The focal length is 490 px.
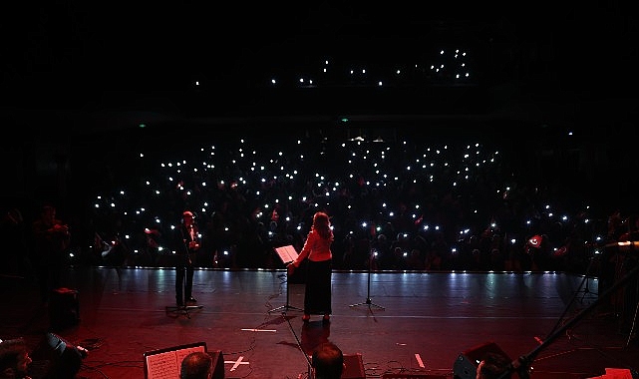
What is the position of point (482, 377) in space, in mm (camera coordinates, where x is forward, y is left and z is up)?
(2877, -962, -1106)

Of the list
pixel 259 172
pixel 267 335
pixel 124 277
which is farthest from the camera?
pixel 259 172

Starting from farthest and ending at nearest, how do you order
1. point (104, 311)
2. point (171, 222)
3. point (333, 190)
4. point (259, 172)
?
1. point (259, 172)
2. point (333, 190)
3. point (171, 222)
4. point (104, 311)

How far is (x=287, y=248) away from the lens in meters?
7.56

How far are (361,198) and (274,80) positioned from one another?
9.51 metres

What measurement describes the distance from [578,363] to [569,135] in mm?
13727

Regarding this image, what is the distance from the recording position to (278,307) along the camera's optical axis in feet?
25.0

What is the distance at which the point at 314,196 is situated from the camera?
1420 cm

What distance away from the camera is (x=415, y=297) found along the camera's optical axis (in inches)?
324

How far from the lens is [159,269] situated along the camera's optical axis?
1052 cm

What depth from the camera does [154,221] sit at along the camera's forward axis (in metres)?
11.9

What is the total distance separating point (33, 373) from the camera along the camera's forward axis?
4828 mm

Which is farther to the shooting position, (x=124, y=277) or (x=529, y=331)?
(x=124, y=277)

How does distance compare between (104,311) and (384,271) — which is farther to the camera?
(384,271)

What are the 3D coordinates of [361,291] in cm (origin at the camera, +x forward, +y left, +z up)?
(861, -74, -180)

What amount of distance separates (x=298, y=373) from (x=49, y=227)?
4.74 m

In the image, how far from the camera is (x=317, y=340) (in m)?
6.15

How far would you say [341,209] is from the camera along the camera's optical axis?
41.3ft

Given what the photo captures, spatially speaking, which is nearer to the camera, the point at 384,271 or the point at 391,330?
the point at 391,330

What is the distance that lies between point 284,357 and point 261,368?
1.26 ft

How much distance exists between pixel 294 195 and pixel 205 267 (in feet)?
16.8

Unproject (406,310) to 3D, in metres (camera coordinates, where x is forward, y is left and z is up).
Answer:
(7.45, -1.32, -1.85)

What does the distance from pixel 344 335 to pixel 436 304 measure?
215cm
